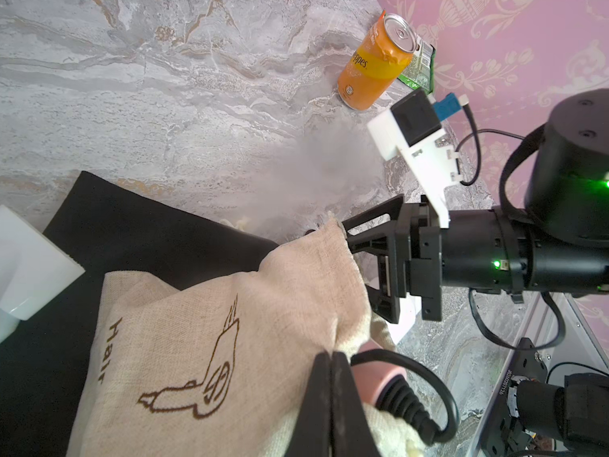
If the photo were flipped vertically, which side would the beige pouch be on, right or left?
left
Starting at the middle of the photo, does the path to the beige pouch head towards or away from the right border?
away from
